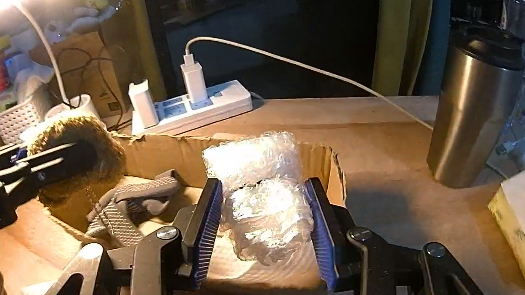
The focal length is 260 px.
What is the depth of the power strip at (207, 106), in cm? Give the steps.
Physical size ≈ 19.0 cm
Endpoints: (131, 128), (250, 94)
Apparent size = √((250 - 131)² + (128 - 94)²) = 124 px
Distance from the camera = focal length · physical size / apparent size = 260 · 19.0 / 124 = 39.8 cm
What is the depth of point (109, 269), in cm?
6.2
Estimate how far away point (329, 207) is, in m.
0.095
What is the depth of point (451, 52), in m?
0.188
